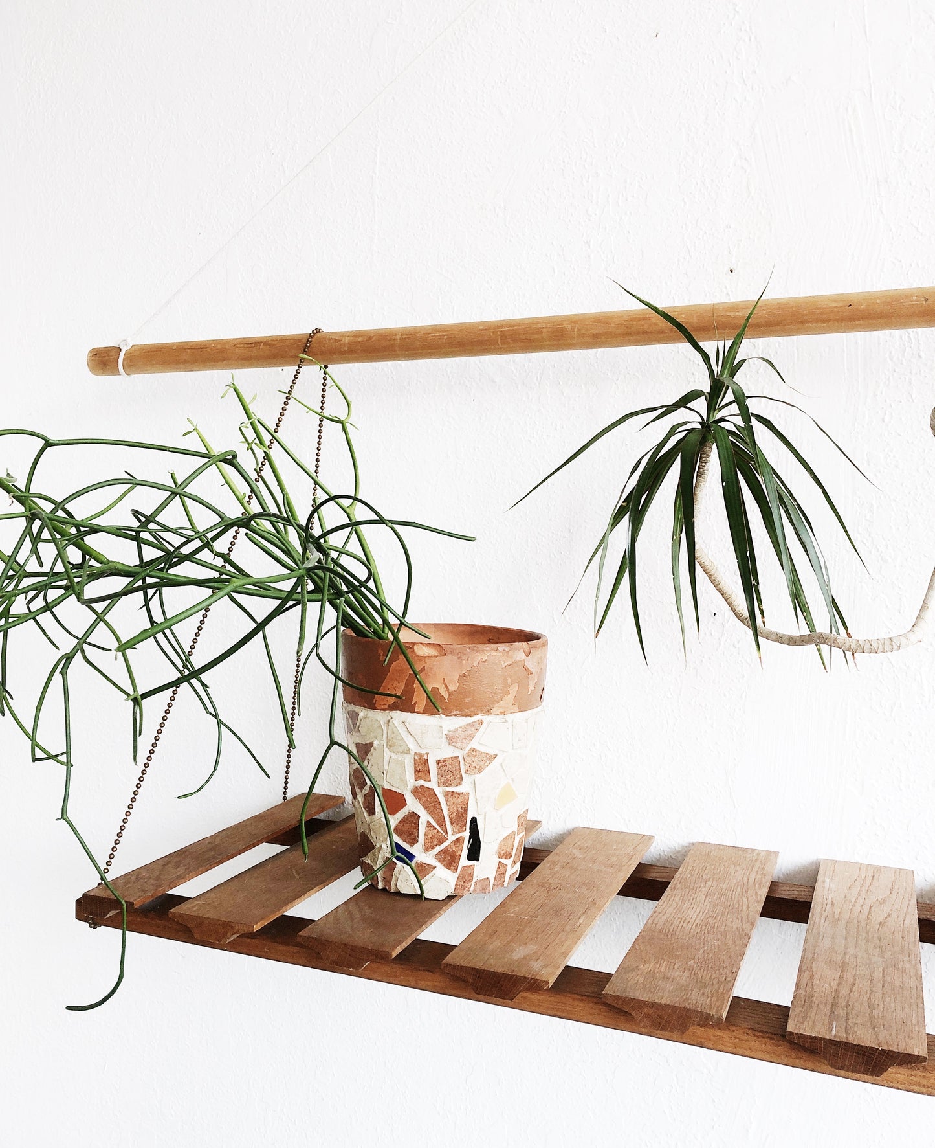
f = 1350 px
The object referred to as the metal ball chain @ (204, 616) is roughly 39.4 cm long.
To fit around the mosaic planter pot, the fingers should spread 12.7 cm.
The distance between the camera and the dracaena marginata plant @ (740, 491) comes out to 88.6 cm.
The maximum extent of the mosaic planter pot is roughly 18.9 cm.
From the lens, the metal ball chain @ (204, 616) is about 96.1 cm away.
Measured across, the dracaena marginata plant @ (740, 491) comes to 26.1 cm.
